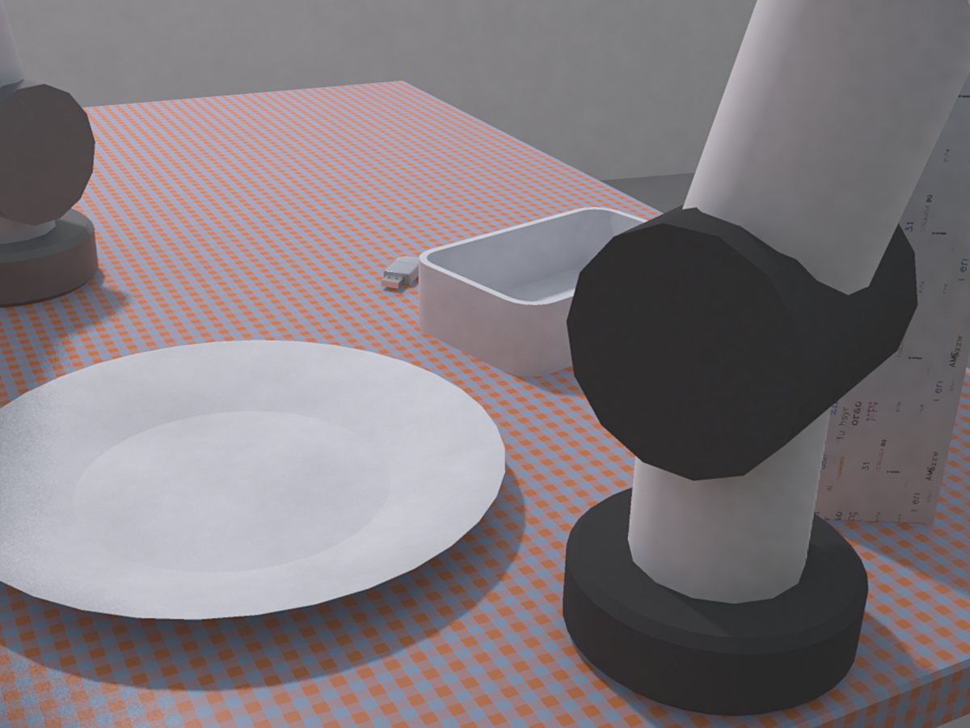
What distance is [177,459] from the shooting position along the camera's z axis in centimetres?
59.9

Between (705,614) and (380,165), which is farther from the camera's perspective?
(380,165)

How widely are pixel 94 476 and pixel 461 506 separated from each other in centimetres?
17.8

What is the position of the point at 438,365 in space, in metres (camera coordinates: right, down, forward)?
(-0.027, 0.001, 0.713)

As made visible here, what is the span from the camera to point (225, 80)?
2794 mm

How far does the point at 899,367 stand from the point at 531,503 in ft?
0.576

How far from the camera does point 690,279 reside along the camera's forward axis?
395 mm

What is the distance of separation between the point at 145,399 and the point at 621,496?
0.266 m

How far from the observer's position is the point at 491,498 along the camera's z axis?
0.543 meters

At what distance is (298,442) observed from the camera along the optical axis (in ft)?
2.026

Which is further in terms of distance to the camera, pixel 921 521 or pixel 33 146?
pixel 33 146

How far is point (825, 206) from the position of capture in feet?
1.249

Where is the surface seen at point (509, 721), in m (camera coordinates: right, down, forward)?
(0.009, 0.128, 0.445)

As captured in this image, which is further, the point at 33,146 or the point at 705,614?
the point at 33,146

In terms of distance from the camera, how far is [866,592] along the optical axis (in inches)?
18.45

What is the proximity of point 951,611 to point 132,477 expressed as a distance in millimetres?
369

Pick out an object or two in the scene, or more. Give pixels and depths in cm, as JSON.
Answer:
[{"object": "plate", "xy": [237, 478], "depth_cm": 58.5}]

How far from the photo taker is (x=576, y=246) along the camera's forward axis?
84.5cm
